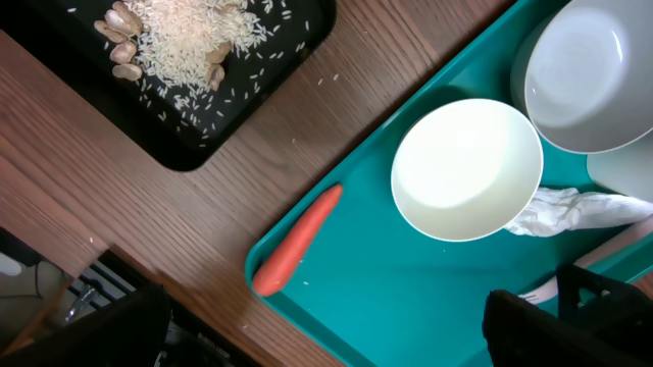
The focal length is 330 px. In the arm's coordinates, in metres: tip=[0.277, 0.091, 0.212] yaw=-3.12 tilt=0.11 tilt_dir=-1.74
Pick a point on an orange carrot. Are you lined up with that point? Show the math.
Orange carrot: at (275, 271)
Where the gripper would land: (322, 138)
Offset right in the image ≈ -0.045 m
Offset up in the image ≈ -0.122 m
Image right, in the arm's axes = (cos(yaw), sin(yaw)) = (cos(-3.12), sin(-3.12)) = (-1.000, -0.022)
Image up, in the arm's axes = (-sin(yaw), cos(yaw)) = (0.022, -1.000)
Move = offset right × image right + offset up × image up = -0.045 × (-1.000, -0.022) + (-0.122) × (0.022, -1.000) = (0.042, 0.123) m
Goal = tip + move = (0.277, 0.091) + (0.042, 0.123) = (0.319, 0.214) m
Distance to move = √(0.042² + 0.123²) = 0.130 m
Lined up (within 0.02 m)? 0.130 ≥ 0.02, so no
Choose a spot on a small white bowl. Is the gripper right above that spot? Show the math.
Small white bowl: at (467, 163)
Where the gripper would land: (322, 138)
Offset right in the image ≈ 0.132 m
Offset up in the image ≈ -0.020 m
Image right, in the arm's axes = (cos(yaw), sin(yaw)) = (cos(-3.12), sin(-3.12)) = (-1.000, -0.022)
Image up, in the arm's axes = (-sin(yaw), cos(yaw)) = (0.022, -1.000)
Move = offset right × image right + offset up × image up = 0.132 × (-1.000, -0.022) + (-0.020) × (0.022, -1.000) = (-0.132, 0.017) m
Goal = tip + move = (0.277, 0.091) + (-0.132, 0.017) = (0.145, 0.108) m
Distance to move = √((-0.132)² + 0.017²) = 0.133 m
Lined up (within 0.02 m)? 0.133 ≥ 0.02, so no
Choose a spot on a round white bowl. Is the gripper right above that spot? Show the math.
Round white bowl: at (582, 85)
Where the gripper would land: (322, 138)
Offset right in the image ≈ 0.220 m
Offset up in the image ≈ 0.050 m
Image right, in the arm's axes = (cos(yaw), sin(yaw)) = (cos(-3.12), sin(-3.12)) = (-1.000, -0.022)
Image up, in the arm's axes = (-sin(yaw), cos(yaw)) = (0.022, -1.000)
Move = offset right × image right + offset up × image up = 0.220 × (-1.000, -0.022) + 0.050 × (0.022, -1.000) = (-0.219, -0.055) m
Goal = tip + move = (0.277, 0.091) + (-0.219, -0.055) = (0.058, 0.036) m
Distance to move = √((-0.219)² + (-0.055)²) = 0.226 m
Lined up (within 0.02 m)? 0.226 ≥ 0.02, so no
